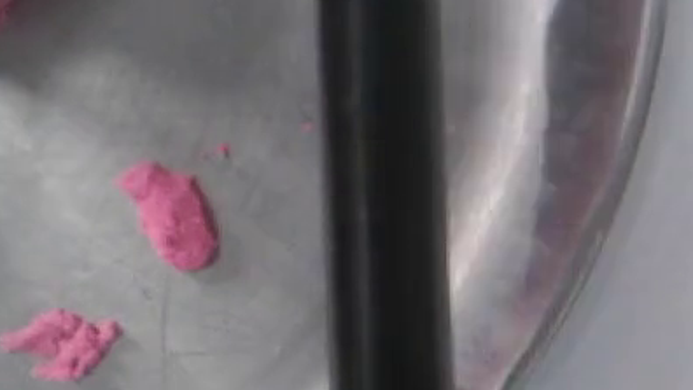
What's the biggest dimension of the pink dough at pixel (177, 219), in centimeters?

2.2 cm.

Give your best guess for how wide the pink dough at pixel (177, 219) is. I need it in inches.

0.5 in.

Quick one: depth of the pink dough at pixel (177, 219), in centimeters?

16.4 cm.

